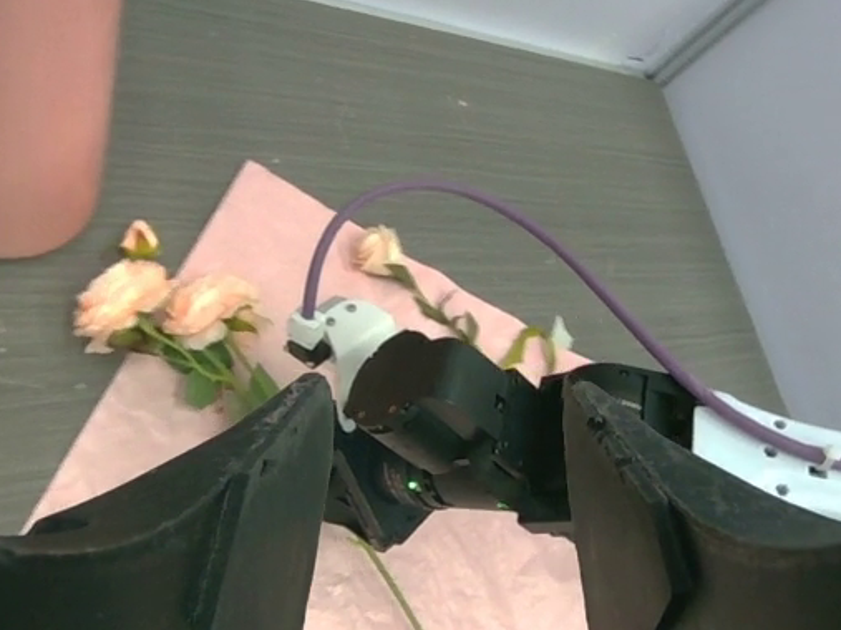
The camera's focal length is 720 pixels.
Input: Suppose the image is mirrored across its vertical midline. Is the vase then right or left of centre?
Output: right
Input: If the items were listed from top to bottom as they appear in the image, would the cream rose near column 126, row 292 come before the vase?
Output: no
Input: If only the left half of the picture were blacked out, would the vase be mostly blacked out too?
Output: yes
Input: Suppose one were moved onto the camera's line of sight to the other, both keeping their distances. Which of the cream rose near column 126, row 292 or the vase would do the blocking?
Output: the vase
Input: If the picture loses rows of pixels from its top, does the cream rose near column 126, row 292 outlast the vase?
Output: yes
